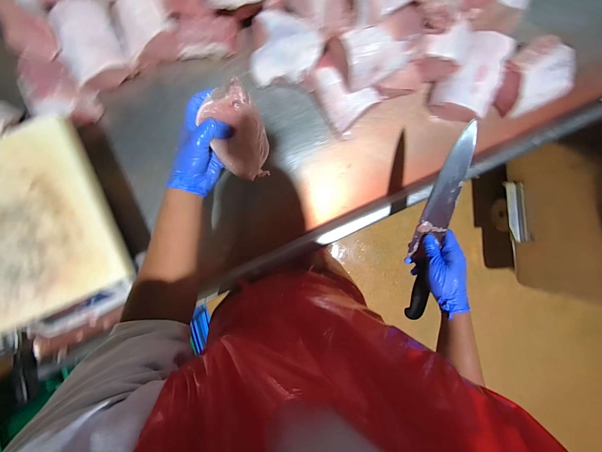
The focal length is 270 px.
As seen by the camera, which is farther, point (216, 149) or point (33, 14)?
point (33, 14)

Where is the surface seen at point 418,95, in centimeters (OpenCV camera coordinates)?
(26.9, -30.0, 61.8)

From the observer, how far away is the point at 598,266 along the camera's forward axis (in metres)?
1.060

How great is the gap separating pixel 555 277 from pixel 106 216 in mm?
1759

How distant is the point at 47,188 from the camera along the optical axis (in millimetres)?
462

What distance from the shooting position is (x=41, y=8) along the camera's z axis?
1.881ft

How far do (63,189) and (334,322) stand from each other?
499 millimetres

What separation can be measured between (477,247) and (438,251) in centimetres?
128.9

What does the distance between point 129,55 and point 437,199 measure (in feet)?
2.283

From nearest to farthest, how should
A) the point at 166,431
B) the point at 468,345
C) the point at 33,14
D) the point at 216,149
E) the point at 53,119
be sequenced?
the point at 166,431 < the point at 216,149 < the point at 468,345 < the point at 53,119 < the point at 33,14

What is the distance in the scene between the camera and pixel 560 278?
4.097ft

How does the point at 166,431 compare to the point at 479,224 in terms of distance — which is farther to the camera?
the point at 479,224

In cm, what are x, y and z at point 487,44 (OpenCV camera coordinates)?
(39.0, -38.1, 56.5)

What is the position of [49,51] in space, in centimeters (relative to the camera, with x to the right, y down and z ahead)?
(-52.9, -36.6, 56.6)

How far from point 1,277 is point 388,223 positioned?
1351 millimetres

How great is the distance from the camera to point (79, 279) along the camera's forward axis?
0.465m

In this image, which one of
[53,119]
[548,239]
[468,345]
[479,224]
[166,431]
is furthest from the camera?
[479,224]

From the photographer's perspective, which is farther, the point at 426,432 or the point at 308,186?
the point at 308,186

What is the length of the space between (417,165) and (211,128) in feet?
1.500

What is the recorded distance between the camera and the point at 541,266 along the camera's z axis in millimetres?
1327

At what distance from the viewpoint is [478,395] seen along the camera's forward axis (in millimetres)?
207

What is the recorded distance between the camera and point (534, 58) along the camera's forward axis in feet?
1.778

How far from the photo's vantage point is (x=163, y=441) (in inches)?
6.02
